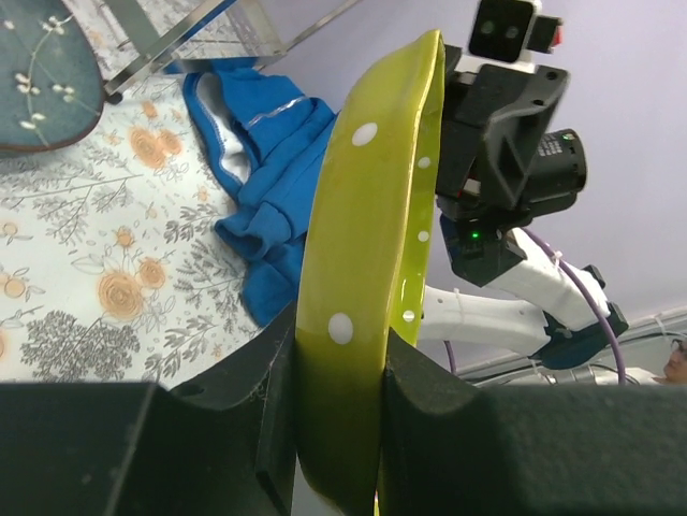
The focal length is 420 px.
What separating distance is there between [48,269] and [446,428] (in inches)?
12.85

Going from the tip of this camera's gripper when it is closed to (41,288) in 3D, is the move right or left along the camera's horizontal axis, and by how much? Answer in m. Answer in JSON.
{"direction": "left", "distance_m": 0.198}

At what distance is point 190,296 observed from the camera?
40.6 centimetres

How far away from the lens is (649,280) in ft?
2.281

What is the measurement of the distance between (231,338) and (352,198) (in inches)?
14.38

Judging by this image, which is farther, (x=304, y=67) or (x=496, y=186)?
(x=304, y=67)

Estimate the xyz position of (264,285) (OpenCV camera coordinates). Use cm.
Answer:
(-8.1, 2.7, 48.3)

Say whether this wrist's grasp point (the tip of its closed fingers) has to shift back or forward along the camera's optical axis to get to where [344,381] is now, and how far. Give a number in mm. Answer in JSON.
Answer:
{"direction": "back", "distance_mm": 51}

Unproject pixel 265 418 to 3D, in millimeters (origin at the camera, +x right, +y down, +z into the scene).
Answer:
(-12, 28, 75)

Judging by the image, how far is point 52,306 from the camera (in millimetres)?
283

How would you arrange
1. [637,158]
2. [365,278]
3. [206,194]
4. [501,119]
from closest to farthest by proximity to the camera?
[365,278] < [501,119] < [206,194] < [637,158]

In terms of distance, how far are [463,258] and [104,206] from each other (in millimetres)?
325

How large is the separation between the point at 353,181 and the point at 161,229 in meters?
0.349

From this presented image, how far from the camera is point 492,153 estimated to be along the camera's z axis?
22.5cm

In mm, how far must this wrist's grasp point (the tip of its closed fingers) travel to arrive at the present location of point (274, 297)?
343

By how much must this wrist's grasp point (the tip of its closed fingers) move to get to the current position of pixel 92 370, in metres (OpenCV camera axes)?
(-0.168, 0.058, 0.143)

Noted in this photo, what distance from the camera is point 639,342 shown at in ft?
2.300

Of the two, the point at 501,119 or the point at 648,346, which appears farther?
the point at 648,346

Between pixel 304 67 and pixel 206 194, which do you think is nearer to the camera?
pixel 206 194

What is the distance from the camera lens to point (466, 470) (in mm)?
43

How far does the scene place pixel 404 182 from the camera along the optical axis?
97 millimetres

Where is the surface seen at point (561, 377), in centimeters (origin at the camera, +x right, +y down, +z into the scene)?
(36.7, 18.7, 67.6)

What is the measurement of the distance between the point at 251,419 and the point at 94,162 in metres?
0.373

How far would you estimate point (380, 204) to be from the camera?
9.7cm

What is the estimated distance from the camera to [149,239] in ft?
1.264

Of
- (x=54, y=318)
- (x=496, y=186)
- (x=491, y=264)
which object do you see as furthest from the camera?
(x=491, y=264)

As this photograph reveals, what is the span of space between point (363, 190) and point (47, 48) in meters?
0.381
